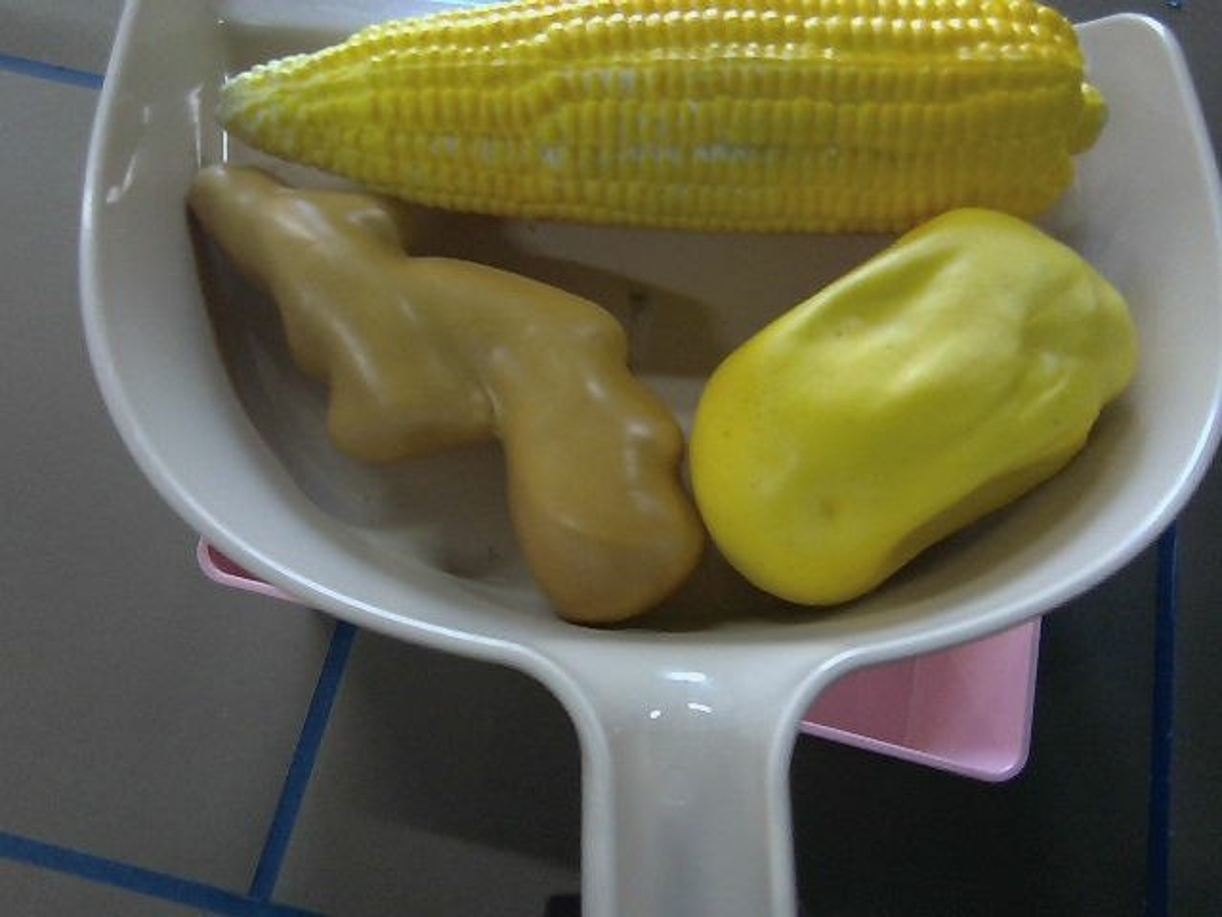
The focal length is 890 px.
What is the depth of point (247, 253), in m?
0.179
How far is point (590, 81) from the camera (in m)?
0.170
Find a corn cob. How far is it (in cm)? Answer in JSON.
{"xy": [804, 115], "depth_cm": 17.0}
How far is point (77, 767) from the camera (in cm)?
40.6
